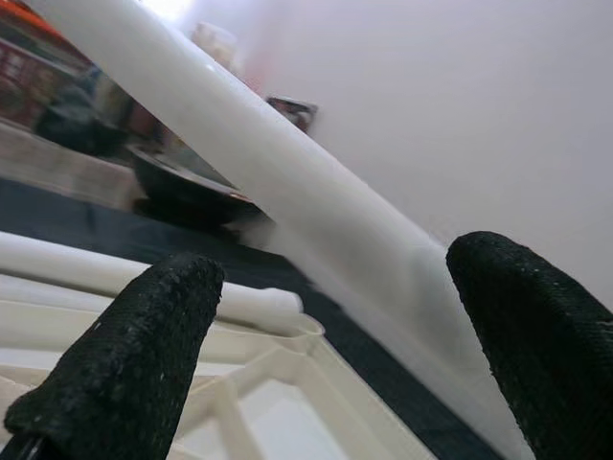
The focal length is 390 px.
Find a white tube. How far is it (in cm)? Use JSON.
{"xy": [374, 251], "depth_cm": 11.2}
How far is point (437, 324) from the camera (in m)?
0.104
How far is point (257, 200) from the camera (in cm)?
12.6
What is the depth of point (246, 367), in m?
0.354
